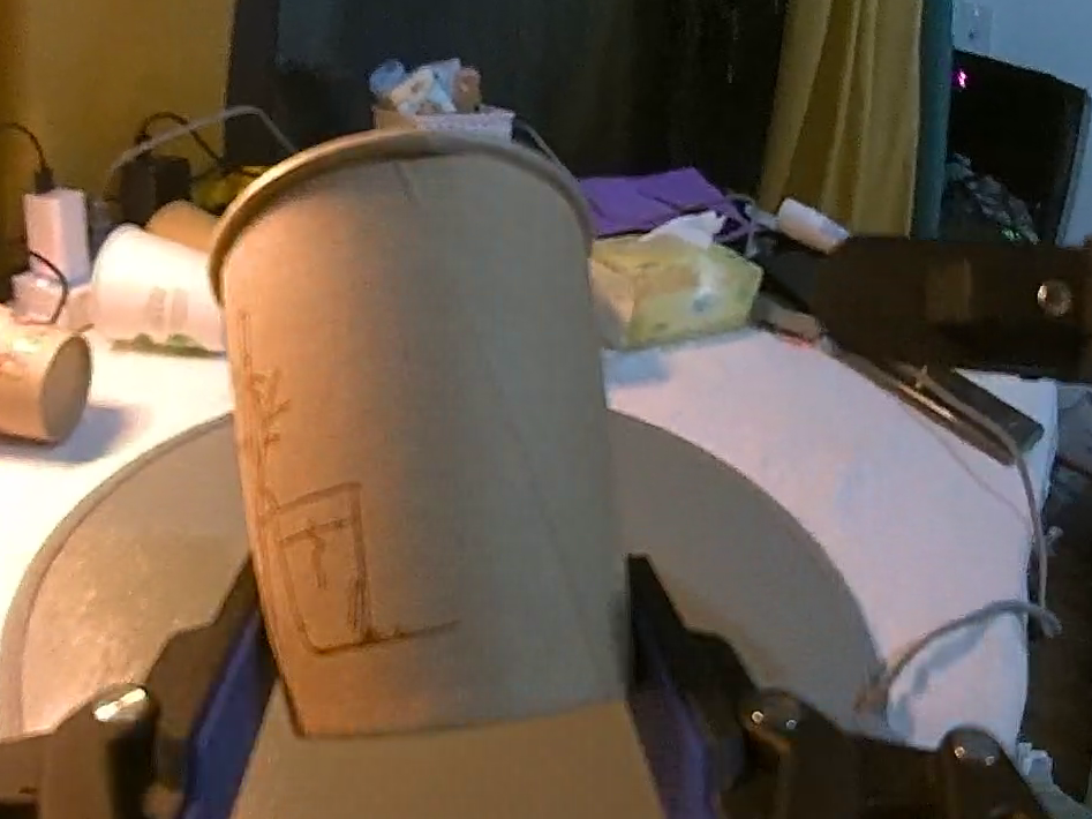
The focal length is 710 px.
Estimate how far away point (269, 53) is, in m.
0.570
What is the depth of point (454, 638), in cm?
8.5
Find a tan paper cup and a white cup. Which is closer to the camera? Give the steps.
Tan paper cup: pixel (399, 282), depth: about 9.7 cm
White cup: pixel (149, 282), depth: about 36.9 cm
Depths: 9.7 < 36.9
Closer to the camera: tan paper cup
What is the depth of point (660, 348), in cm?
43.9
